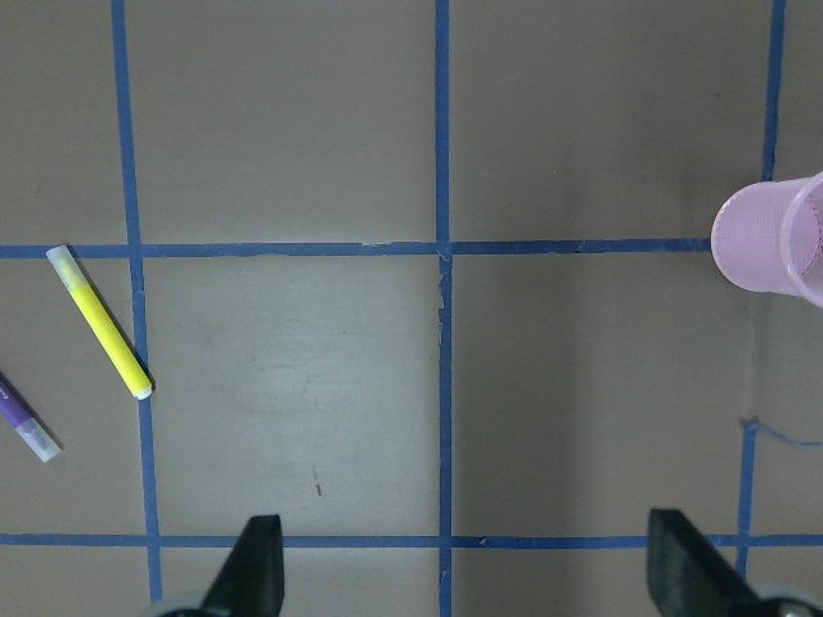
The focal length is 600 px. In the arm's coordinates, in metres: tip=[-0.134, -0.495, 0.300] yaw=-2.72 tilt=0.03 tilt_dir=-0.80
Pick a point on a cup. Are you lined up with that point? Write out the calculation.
Cup: at (767, 230)
Spot straight below the gripper: (438, 351)
Offset right in the picture ~ 0.207 m
Offset up in the picture ~ 0.086 m
Picture right, in the arm's axes = (cos(yaw), sin(yaw)) = (cos(-2.72), sin(-2.72)) = (-0.912, -0.409)
Picture up, in the arm's axes = (-sin(yaw), cos(yaw)) = (0.409, -0.912)
Move = offset right * picture right + offset up * picture up = 0.207 * (-0.912, -0.409) + 0.086 * (0.409, -0.912) = (-0.154, -0.163) m
Goal = tip + move = (-0.134, -0.495) + (-0.154, -0.163) = (-0.288, -0.658) m
Length of the move = sqrt((-0.154)**2 + (-0.163)**2) = 0.224 m
Lined up (within 0.02 m)? 0.224 >= 0.02, so no
